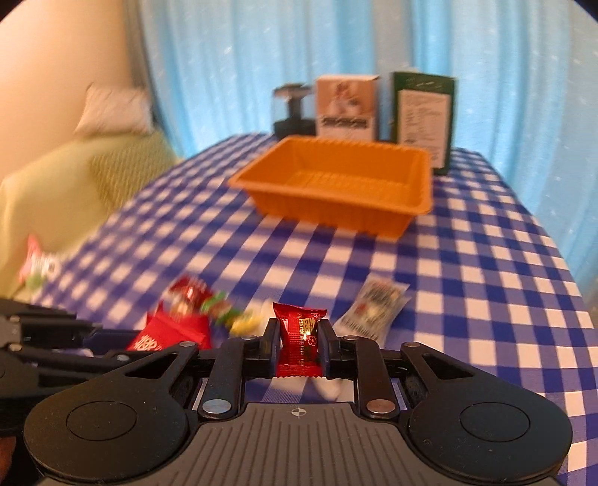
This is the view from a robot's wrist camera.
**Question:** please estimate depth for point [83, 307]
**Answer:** Approximately 0.291 m.

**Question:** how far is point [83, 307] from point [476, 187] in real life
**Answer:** About 0.677 m, straight-line.

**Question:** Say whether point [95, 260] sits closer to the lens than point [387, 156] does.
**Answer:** Yep

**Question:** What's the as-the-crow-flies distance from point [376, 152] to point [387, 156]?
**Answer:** Somewhere around 0.020 m.

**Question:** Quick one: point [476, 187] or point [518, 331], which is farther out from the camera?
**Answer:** point [476, 187]

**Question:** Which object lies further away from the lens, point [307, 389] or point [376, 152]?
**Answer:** The more distant is point [376, 152].

